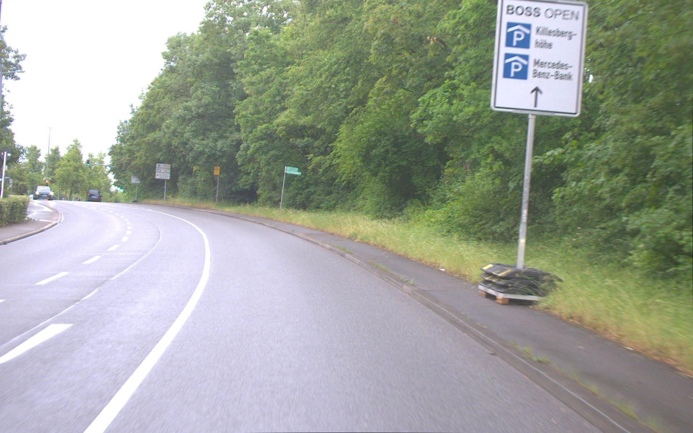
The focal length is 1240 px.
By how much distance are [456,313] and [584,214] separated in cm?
1121

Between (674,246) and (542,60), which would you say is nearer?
(542,60)

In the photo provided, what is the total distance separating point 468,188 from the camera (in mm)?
38415

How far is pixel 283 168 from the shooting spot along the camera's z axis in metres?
73.6

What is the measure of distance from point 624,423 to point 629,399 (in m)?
0.99

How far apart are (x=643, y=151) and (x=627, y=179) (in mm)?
791

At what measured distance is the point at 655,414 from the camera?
8.24 m

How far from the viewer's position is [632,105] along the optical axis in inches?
932

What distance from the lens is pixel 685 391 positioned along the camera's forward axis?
30.8 ft

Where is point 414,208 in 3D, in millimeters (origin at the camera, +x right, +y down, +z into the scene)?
(2797, -151, 49009)

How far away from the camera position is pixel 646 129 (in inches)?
816

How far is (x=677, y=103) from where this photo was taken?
803 inches

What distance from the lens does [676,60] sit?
20.2 meters

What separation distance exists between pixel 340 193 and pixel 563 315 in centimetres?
5397

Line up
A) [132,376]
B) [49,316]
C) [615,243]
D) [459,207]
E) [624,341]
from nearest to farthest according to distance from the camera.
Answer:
[132,376] < [624,341] < [49,316] < [615,243] < [459,207]

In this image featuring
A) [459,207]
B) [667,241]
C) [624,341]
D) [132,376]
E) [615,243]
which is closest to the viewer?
[132,376]

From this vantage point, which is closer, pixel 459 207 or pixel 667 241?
pixel 667 241

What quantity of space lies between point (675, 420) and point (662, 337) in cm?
373

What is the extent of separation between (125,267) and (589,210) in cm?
939

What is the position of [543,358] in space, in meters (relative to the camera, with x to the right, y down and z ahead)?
(1.79, 1.31, 11.07)

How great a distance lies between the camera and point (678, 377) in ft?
33.7

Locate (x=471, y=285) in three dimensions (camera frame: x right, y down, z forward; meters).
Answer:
(2.05, 1.17, 19.91)

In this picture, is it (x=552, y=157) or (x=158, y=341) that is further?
(x=552, y=157)
